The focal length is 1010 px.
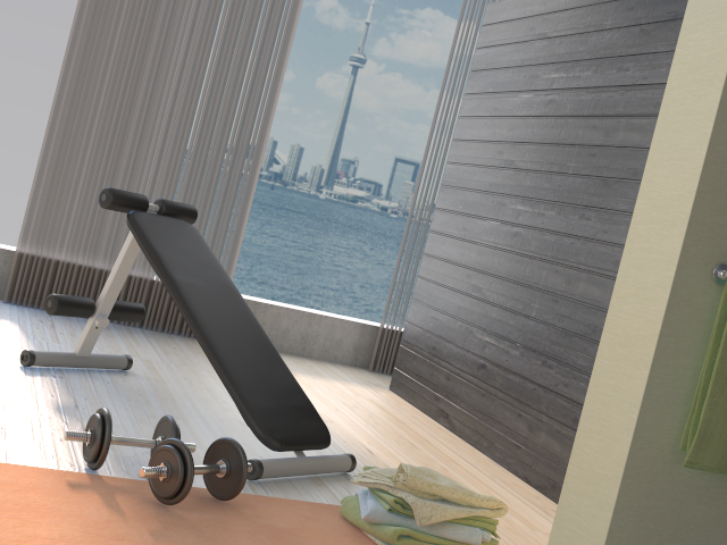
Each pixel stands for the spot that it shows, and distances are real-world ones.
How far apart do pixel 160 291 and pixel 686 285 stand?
3.78 meters

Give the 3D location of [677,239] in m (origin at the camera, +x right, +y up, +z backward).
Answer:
(0.67, 0.07, -2.11)

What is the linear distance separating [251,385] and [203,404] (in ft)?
2.28

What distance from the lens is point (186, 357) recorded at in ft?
16.2

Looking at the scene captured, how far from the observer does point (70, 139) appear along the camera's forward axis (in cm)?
517

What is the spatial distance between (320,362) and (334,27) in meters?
30.7

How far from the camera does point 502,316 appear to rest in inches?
177

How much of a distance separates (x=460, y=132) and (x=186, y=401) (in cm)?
217

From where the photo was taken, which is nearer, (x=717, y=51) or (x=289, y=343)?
(x=717, y=51)

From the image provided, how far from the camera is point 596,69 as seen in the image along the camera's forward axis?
4.19 metres

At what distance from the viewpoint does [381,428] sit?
4404 mm

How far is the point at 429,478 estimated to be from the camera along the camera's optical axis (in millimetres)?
2865

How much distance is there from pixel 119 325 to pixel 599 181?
270cm

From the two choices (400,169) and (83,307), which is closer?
(83,307)

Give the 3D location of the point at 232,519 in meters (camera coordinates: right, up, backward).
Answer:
(-0.35, -0.66, -2.75)

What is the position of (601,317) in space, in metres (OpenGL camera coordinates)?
(0.90, -0.17, -3.80)

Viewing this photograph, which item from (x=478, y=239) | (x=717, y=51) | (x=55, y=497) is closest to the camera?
(x=717, y=51)

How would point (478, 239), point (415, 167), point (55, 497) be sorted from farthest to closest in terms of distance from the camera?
point (415, 167) > point (478, 239) > point (55, 497)

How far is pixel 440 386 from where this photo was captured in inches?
193

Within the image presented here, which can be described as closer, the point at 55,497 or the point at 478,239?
the point at 55,497

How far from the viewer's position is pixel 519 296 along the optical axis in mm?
4391

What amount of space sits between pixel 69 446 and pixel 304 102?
32926 millimetres

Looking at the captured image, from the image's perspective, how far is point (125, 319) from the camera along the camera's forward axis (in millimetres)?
4158
